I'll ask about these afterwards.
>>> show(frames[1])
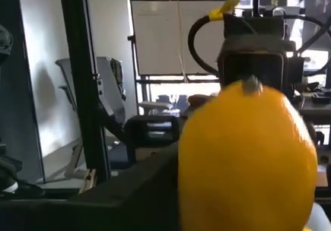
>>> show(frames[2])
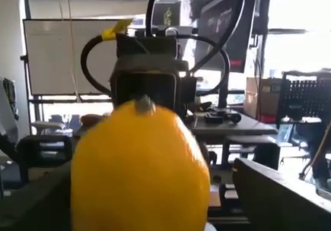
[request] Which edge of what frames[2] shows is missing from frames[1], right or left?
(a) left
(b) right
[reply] b
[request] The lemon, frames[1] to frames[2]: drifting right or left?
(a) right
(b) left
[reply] b
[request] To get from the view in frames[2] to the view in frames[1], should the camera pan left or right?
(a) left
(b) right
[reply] a
